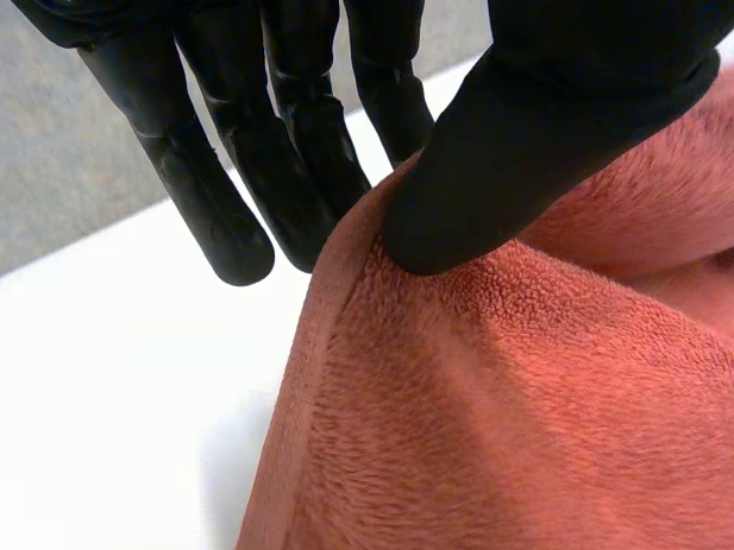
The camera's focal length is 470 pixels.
3D distance between pixel (438, 69) and pixel (431, 10)	9.1 centimetres.
pixel (104, 101) z-depth	57.6 centimetres.
pixel (145, 169) camera distance	62.8 centimetres.
spatial distance pixel (145, 169) to pixel (132, 271)	20.5 centimetres.
depth at pixel (431, 10)	74.6 centimetres.
distance camera to pixel (125, 419)	31.2 centimetres.
pixel (104, 101) ↔ pixel (130, 449) distance	46.5 centimetres.
